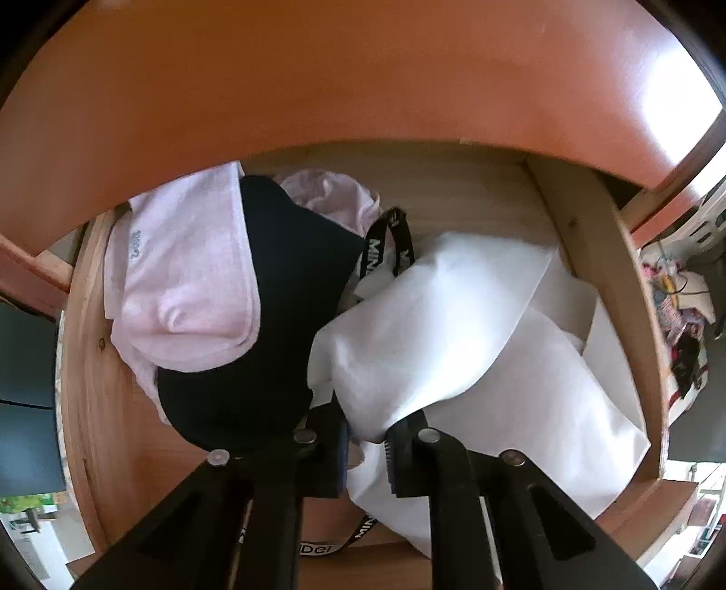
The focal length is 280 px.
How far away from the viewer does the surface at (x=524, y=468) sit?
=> 6.1 centimeters.
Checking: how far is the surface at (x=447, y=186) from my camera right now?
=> The camera is 19.0 centimeters from the surface at (x=447, y=186).
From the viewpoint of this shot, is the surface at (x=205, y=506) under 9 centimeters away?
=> yes
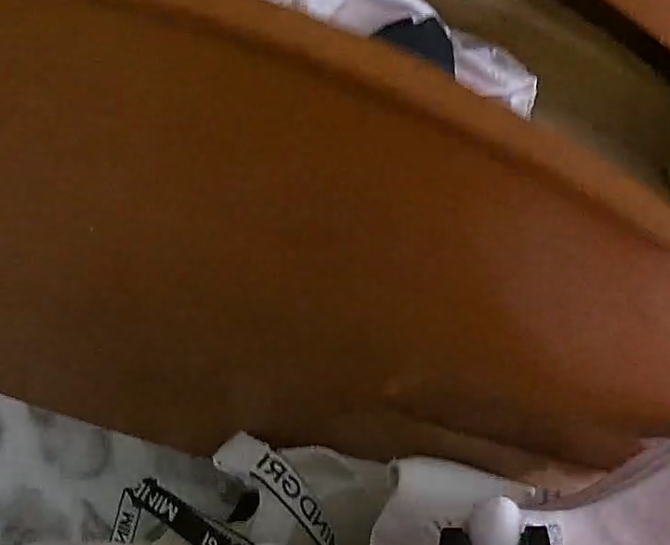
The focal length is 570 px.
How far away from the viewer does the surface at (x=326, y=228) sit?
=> 10.7 centimeters.
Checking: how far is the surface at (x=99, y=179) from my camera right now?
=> The camera is 10.4 centimeters from the surface at (x=99, y=179).
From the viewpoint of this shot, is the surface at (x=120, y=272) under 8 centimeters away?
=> no
